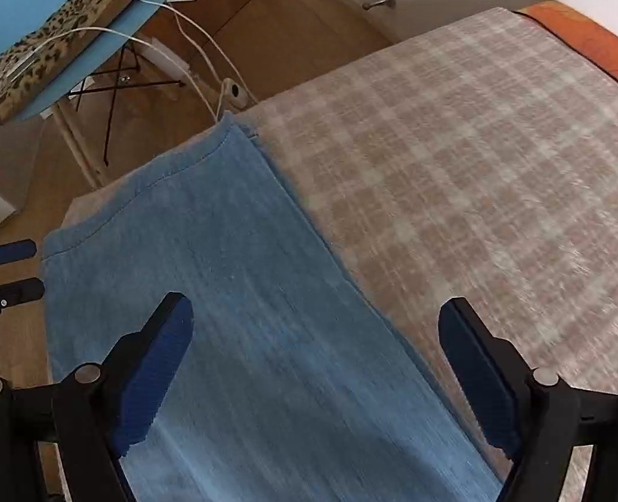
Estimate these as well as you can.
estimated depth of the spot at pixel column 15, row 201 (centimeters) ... 99.1
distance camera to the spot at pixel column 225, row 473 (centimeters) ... 16.9
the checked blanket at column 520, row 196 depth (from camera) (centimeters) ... 19.8
